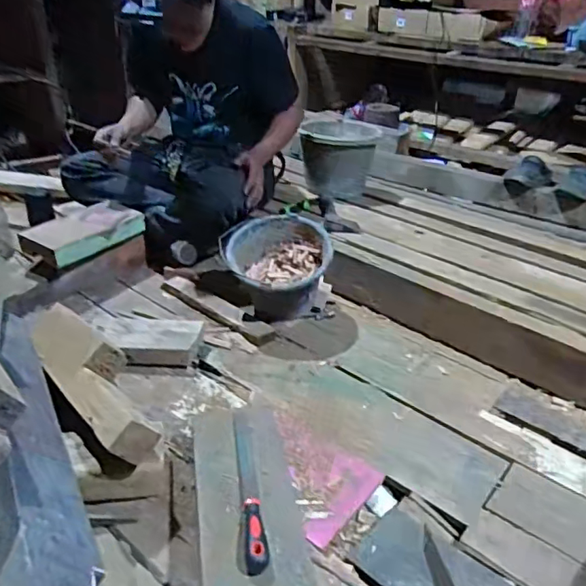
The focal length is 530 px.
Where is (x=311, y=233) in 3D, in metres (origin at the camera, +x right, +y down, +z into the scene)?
(0.044, -0.144, 1.288)

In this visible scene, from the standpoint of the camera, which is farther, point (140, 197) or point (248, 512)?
point (140, 197)

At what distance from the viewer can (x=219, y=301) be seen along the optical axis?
136.0cm

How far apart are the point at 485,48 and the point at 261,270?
1594 millimetres

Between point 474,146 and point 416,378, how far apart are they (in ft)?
5.227

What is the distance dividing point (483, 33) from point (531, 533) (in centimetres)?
202.7

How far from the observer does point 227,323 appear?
1279 millimetres

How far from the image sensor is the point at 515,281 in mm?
1313

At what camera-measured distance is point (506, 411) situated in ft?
3.493

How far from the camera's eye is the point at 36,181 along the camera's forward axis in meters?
1.721

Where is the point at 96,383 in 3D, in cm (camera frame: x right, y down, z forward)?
(-32.5, 15.1, 89.1)

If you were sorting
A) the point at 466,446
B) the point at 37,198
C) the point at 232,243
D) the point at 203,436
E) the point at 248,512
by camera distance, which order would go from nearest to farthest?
1. the point at 248,512
2. the point at 203,436
3. the point at 466,446
4. the point at 232,243
5. the point at 37,198

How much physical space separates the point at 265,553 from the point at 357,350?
61.1 centimetres

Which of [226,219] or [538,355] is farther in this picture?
[226,219]

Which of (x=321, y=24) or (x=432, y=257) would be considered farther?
(x=321, y=24)

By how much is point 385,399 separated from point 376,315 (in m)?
0.274

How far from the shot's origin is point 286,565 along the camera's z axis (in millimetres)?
682

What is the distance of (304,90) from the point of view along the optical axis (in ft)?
8.429

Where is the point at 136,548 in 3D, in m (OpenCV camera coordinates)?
(-0.235, 0.384, 0.803)

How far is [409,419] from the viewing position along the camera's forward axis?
1.060 metres

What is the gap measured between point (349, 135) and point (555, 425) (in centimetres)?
110.8

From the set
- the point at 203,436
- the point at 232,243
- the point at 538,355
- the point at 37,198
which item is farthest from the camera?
the point at 37,198

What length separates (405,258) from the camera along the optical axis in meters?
1.378
